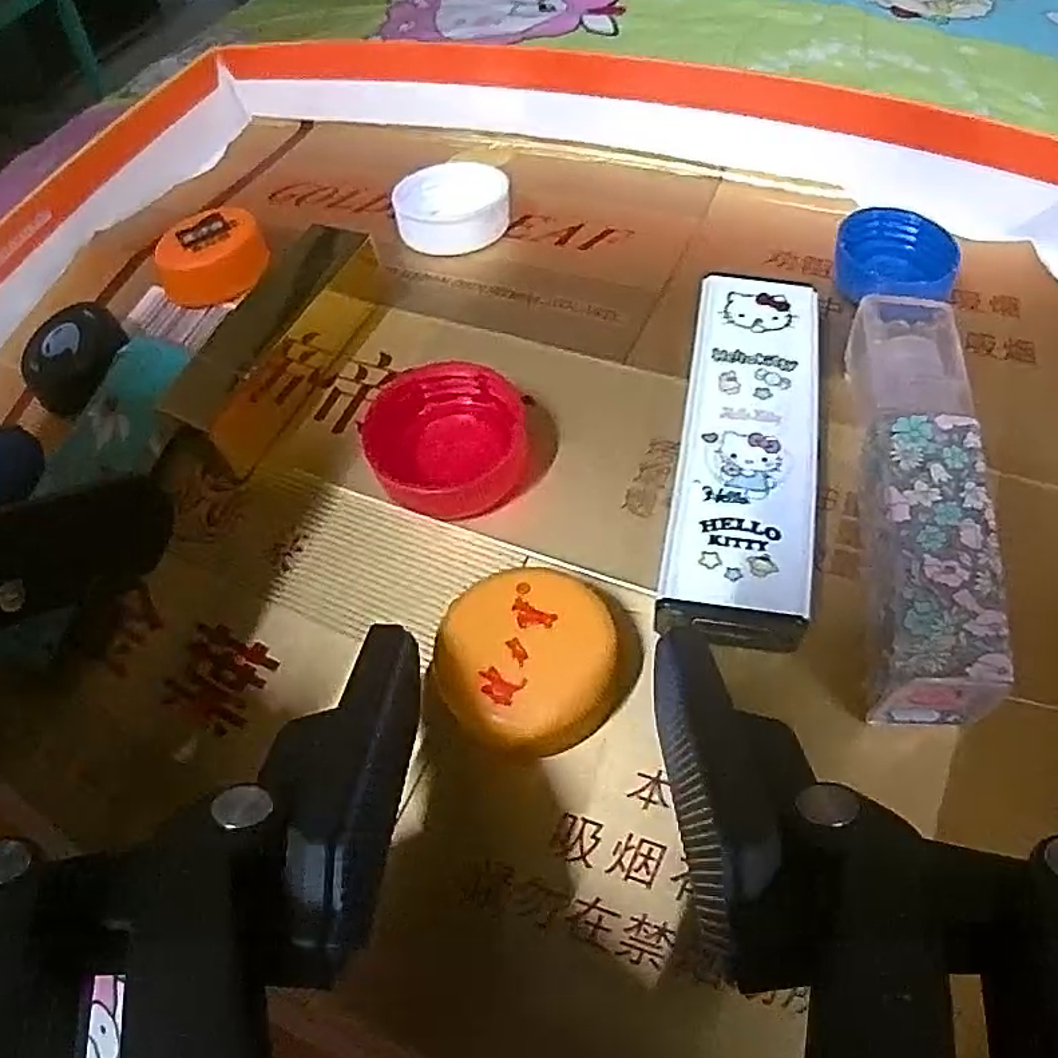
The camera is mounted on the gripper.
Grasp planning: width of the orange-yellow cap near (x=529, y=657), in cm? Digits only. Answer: 3.1
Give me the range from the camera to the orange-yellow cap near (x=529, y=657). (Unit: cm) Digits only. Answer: 12.3
